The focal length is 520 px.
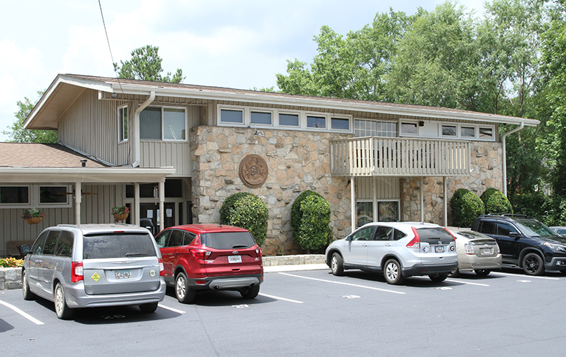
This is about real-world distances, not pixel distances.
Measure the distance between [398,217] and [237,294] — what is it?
480 inches

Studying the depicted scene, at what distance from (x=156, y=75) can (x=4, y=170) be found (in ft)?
112

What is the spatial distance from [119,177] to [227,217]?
3651 mm

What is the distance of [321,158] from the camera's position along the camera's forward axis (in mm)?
19688

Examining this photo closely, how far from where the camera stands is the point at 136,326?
8375 millimetres

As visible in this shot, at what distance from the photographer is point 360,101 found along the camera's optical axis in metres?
23.1

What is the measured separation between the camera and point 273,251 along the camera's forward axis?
1839 centimetres

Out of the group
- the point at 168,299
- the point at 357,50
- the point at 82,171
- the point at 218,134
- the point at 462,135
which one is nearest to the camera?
the point at 168,299

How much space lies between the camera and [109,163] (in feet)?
59.7

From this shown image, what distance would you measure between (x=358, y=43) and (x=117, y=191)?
32.9 m

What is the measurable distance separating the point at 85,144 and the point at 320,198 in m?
9.69

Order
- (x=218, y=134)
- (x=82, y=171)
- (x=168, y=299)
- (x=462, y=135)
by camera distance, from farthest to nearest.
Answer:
1. (x=462, y=135)
2. (x=218, y=134)
3. (x=82, y=171)
4. (x=168, y=299)

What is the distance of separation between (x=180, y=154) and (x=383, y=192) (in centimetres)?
905

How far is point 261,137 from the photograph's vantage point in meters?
18.2

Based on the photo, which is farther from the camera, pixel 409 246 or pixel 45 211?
pixel 45 211

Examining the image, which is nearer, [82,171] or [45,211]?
[82,171]

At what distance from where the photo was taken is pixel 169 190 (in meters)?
19.2

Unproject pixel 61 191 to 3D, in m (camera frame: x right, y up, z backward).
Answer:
(-7.78, -0.46, -18.16)

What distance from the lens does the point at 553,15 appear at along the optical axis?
3200 centimetres

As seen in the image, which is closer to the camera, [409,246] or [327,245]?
[409,246]

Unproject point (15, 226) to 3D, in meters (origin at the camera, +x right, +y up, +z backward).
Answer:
(-9.05, -1.62, -17.48)

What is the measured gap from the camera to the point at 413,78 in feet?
121

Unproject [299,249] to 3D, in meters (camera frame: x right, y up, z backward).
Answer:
(0.62, -2.61, -18.97)
